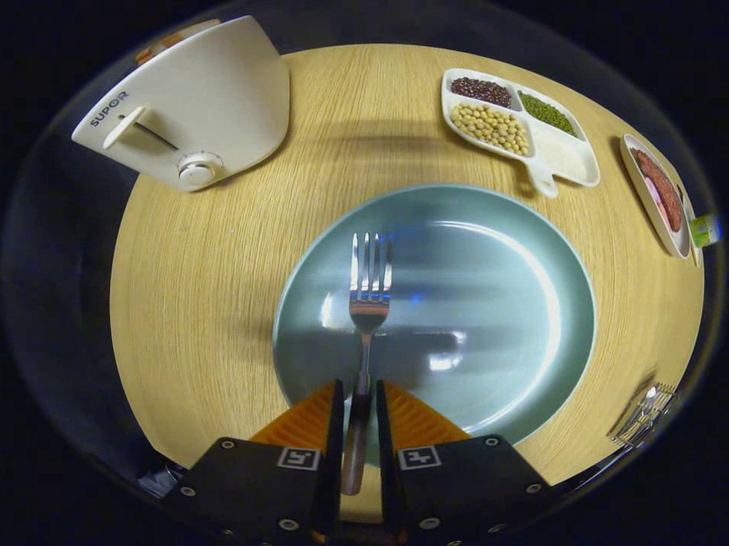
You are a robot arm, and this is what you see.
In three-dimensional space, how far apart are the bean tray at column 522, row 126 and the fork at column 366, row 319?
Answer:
22.6cm
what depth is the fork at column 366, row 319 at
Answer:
14.7cm
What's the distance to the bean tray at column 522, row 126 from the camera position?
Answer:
14.5cm
